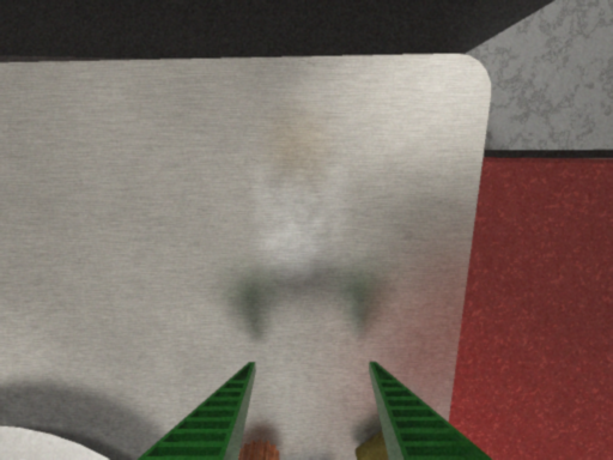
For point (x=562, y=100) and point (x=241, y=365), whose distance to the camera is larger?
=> point (x=562, y=100)
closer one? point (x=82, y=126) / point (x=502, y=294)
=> point (x=82, y=126)
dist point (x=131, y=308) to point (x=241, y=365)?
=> 6.9 cm
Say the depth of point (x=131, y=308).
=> 16.1 cm
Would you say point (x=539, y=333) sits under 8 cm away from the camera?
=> no
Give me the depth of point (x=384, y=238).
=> 15.3 cm
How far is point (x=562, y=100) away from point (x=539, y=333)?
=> 116.6 cm
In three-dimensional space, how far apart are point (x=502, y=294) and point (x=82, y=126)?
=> 23.1 cm
